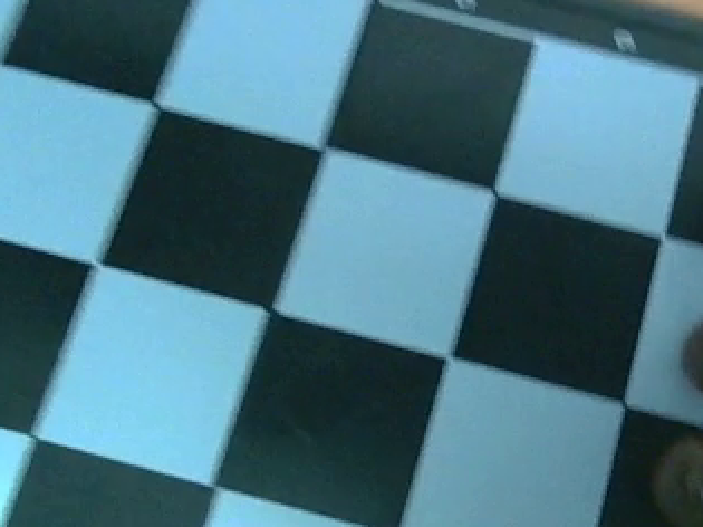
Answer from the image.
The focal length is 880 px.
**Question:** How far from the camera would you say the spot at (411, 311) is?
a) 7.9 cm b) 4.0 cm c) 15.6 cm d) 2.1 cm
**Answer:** c)

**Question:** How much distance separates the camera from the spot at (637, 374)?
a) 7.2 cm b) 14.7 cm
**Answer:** b)

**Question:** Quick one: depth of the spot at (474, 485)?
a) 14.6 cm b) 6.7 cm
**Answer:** a)

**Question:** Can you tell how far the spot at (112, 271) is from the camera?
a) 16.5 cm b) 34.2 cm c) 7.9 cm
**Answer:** a)

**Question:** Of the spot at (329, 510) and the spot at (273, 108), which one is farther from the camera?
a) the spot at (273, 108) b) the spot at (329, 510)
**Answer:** a)

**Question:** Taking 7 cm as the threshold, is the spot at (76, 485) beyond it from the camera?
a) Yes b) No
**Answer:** a)

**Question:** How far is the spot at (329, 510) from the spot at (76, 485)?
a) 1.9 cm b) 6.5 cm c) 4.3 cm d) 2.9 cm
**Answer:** c)

